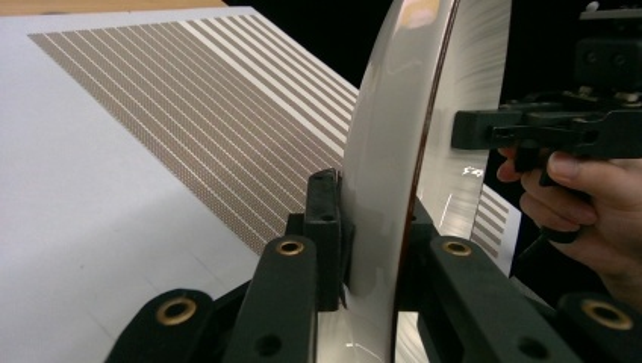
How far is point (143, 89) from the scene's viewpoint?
295 millimetres

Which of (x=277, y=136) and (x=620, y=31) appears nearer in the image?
(x=620, y=31)

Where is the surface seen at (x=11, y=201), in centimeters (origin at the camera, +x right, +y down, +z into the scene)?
(-18.4, 1.2, 19.3)

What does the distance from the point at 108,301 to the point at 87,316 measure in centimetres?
1.1

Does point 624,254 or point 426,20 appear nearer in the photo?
point 426,20

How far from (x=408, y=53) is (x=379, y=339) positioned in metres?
0.07

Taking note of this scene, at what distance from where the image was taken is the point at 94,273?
0.19m

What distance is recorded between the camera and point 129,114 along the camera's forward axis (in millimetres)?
271

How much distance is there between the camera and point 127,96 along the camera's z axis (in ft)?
0.93

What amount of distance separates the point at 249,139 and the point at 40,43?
19.5 cm

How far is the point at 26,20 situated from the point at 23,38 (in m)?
0.03

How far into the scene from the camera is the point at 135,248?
0.20 m

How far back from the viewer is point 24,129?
0.23 metres

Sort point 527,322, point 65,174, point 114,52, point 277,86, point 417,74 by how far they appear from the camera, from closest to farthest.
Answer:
point 527,322
point 417,74
point 65,174
point 114,52
point 277,86

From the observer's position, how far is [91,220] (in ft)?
0.67

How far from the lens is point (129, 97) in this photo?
0.925ft

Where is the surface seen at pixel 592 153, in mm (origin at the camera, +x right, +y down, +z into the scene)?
(156, -16, 188)

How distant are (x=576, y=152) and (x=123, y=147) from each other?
0.30m

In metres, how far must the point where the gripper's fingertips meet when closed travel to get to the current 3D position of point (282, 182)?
0.18

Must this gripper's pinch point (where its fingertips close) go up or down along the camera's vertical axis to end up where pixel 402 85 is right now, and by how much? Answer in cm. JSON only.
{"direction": "up", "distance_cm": 2.8}

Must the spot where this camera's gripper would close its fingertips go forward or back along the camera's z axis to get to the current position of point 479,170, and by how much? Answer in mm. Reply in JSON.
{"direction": "forward", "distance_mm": 100}

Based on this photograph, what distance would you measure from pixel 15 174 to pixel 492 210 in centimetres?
44.1

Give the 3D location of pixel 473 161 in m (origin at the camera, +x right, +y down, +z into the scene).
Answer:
(0.098, -0.014, 0.213)

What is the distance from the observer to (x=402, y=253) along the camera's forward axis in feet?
0.24

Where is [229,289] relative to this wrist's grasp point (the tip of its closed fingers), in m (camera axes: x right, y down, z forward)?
(-0.069, 0.062, 0.098)

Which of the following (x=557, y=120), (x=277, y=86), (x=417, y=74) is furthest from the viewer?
(x=277, y=86)
